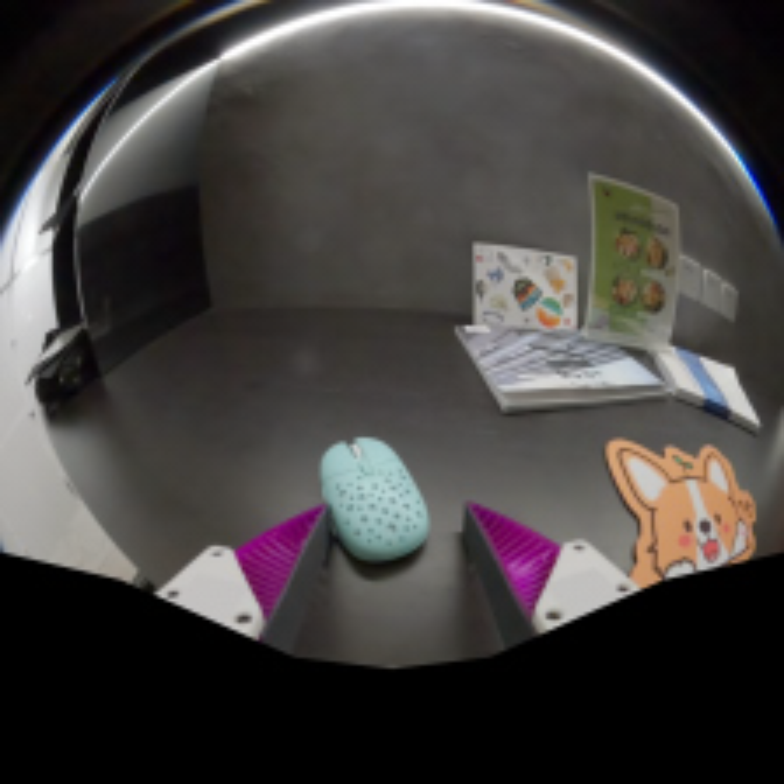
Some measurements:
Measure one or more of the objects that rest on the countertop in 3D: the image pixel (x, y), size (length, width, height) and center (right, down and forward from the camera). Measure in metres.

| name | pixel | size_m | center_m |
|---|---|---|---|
| mint green computer mouse | [379, 516] | [0.078, 0.050, 0.049] | [-0.013, 0.072, 0.180] |

